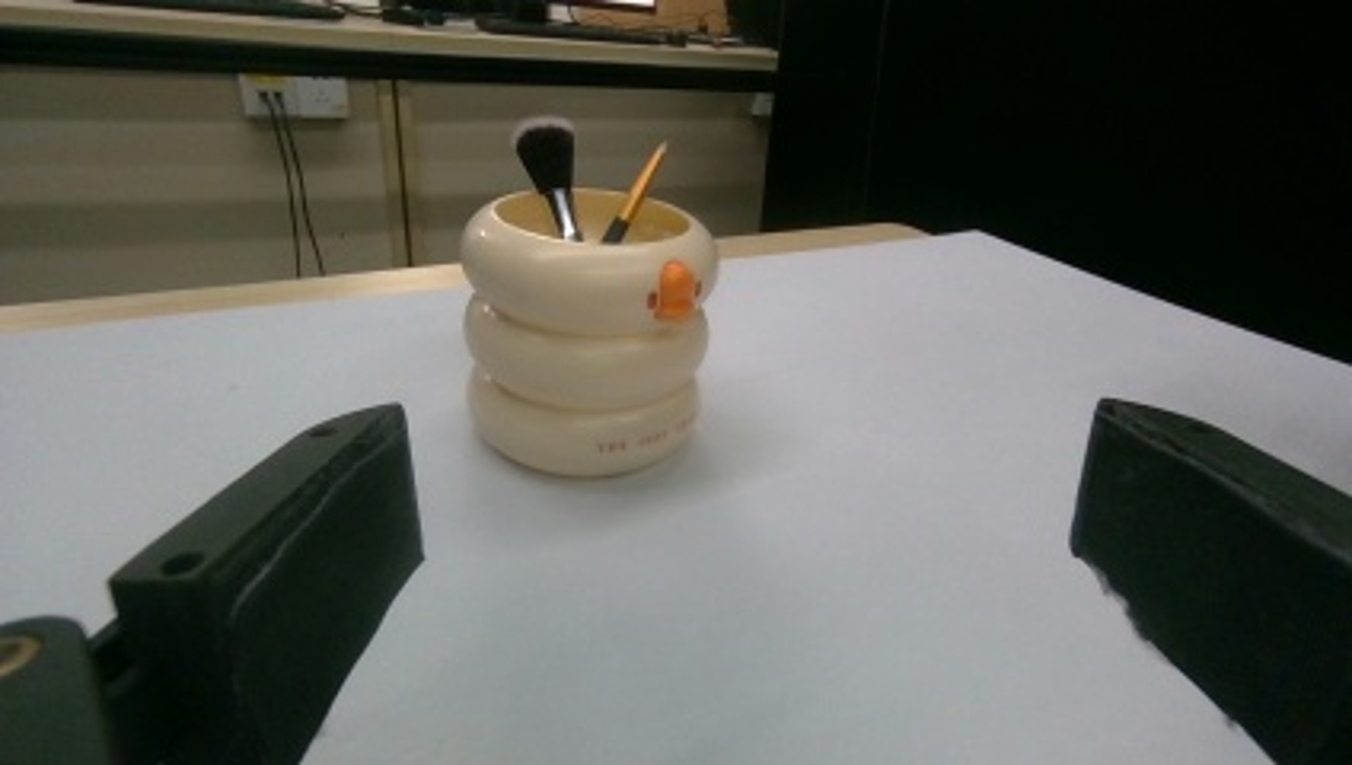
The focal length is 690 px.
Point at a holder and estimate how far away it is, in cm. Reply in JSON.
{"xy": [585, 329], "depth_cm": 25.0}
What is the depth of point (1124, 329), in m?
0.495
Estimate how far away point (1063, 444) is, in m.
0.351
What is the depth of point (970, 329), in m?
0.470
